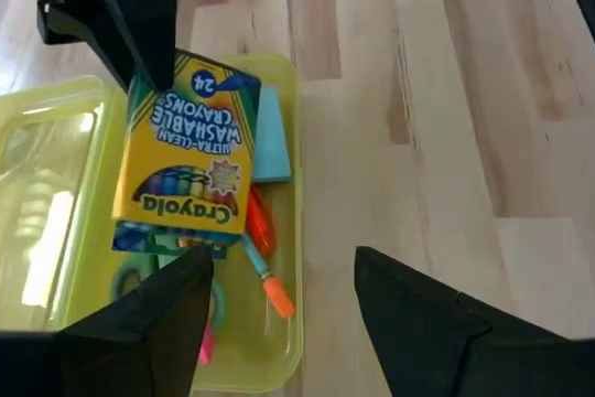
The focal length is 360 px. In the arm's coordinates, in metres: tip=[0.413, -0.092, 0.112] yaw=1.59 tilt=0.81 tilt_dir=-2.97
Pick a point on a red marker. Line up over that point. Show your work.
Red marker: pixel (260, 225)
Spot straight below the gripper: (307, 317)
Error right in the image ≈ -0.026 m
Error up in the image ≈ 0.056 m
Image right, in the arm's axes = (cos(yaw), sin(yaw)) = (cos(1.59), sin(1.59)) = (-0.019, 1.000)
Image up, in the arm's axes = (-sin(yaw), cos(yaw)) = (-1.000, -0.019)
Move = error right × image right + error up × image up = -0.026 × (-0.019, 1.000) + 0.056 × (-1.000, -0.019) = (-0.056, -0.027) m
Target = tip + move = (0.413, -0.092) + (-0.056, -0.027) = (0.357, -0.119) m
Distance to move = √((-0.056)² + (-0.027)²) = 0.062 m
Already lined up (within 0.02 m)? 0.062 ≥ 0.02, so no
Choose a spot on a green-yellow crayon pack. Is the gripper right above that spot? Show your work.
Green-yellow crayon pack: pixel (190, 149)
Spot straight below the gripper: (307, 317)
Error right in the image ≈ -0.053 m
Error up in the image ≈ 0.074 m
Image right, in the arm's axes = (cos(yaw), sin(yaw)) = (cos(1.59), sin(1.59)) = (-0.019, 1.000)
Image up, in the arm's axes = (-sin(yaw), cos(yaw)) = (-1.000, -0.019)
Move = error right × image right + error up × image up = -0.053 × (-0.019, 1.000) + 0.074 × (-1.000, -0.019) = (-0.073, -0.054) m
Target = tip + move = (0.413, -0.092) + (-0.073, -0.054) = (0.340, -0.146) m
Distance to move = √((-0.073)² + (-0.054)²) = 0.091 m
Lined up (within 0.02 m)? 0.091 ≥ 0.02, so no
